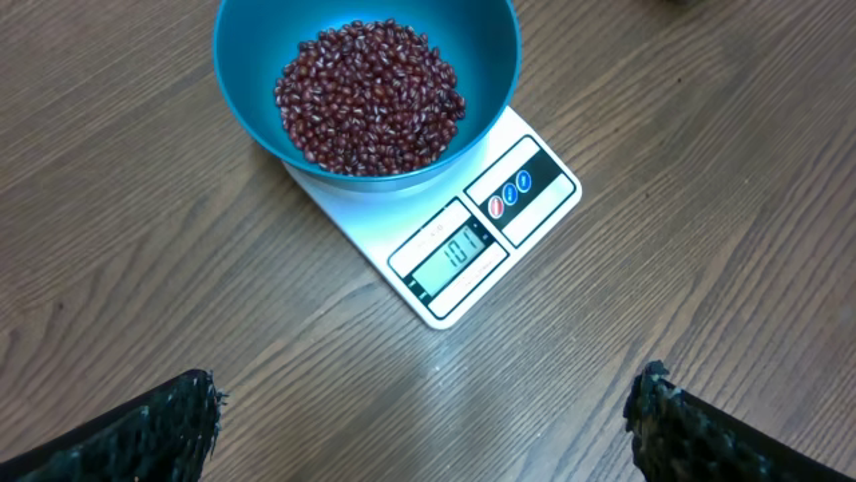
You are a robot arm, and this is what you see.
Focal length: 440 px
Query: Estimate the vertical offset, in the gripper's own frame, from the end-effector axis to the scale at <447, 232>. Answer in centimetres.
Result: down 5.2cm
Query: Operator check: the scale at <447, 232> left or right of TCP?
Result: right
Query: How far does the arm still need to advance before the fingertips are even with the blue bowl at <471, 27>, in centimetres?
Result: 24.5cm
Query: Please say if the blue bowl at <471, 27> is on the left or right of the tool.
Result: right
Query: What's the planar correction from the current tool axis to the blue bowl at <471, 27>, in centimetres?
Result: right 2.7cm, then up 7.4cm
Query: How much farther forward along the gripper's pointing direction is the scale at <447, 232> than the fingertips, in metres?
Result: 0.200m
